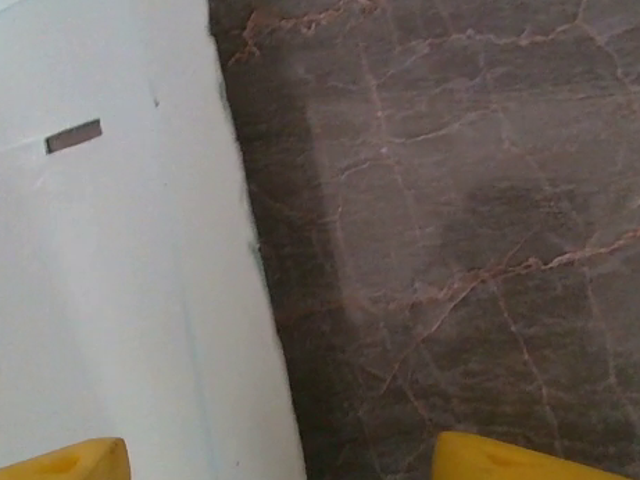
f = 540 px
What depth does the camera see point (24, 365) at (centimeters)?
14.9 centimeters.
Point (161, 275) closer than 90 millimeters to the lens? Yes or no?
No.
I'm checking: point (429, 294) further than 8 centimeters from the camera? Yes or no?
Yes.
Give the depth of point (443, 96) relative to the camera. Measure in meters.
0.114 meters.
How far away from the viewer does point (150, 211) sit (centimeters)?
13.5 centimeters.
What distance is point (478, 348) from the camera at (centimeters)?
11.2 centimeters.
